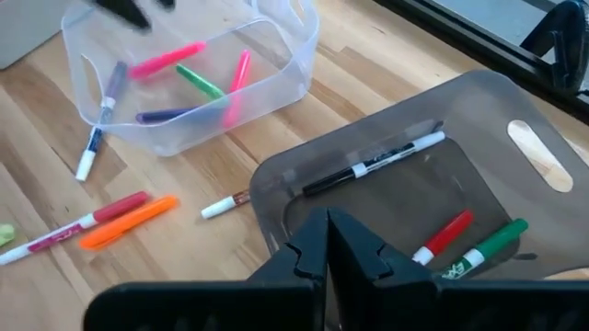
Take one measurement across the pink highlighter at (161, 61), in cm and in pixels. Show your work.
Physical size ≈ 9.2 cm
Edges: (128, 76), (204, 43)
Size in the image = √((204 - 128)² + (76 - 43)²) = 83 px
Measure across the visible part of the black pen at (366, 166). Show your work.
Physical size ≈ 13.8 cm
Edges: (303, 193), (445, 134)
Size in the image = √((445 - 303)² + (193 - 134)²) = 154 px
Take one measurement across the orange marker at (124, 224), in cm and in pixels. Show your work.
Physical size ≈ 9.1 cm
Edges: (82, 247), (177, 198)
Size in the image = √((177 - 82)² + (247 - 198)²) = 107 px
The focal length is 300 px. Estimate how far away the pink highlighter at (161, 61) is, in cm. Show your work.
Distance from the camera = focal length × physical size / size in the image = 300 × 9.2 / 83 = 33.3 cm
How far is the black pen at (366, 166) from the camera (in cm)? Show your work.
Distance from the camera = focal length × physical size / size in the image = 300 × 13.8 / 154 = 26.9 cm
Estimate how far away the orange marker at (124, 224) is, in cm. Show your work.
Distance from the camera = focal length × physical size / size in the image = 300 × 9.1 / 107 = 25.5 cm
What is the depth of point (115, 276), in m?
0.25
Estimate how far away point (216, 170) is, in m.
0.28
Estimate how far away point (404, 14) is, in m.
0.33
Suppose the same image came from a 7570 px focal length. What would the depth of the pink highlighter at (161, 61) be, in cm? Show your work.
Distance from the camera = focal length × physical size / size in the image = 7570 × 9.2 / 83 = 839.1 cm
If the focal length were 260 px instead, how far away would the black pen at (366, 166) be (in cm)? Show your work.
Distance from the camera = focal length × physical size / size in the image = 260 × 13.8 / 154 = 23.3 cm
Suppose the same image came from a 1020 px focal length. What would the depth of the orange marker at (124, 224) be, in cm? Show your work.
Distance from the camera = focal length × physical size / size in the image = 1020 × 9.1 / 107 = 86.7 cm
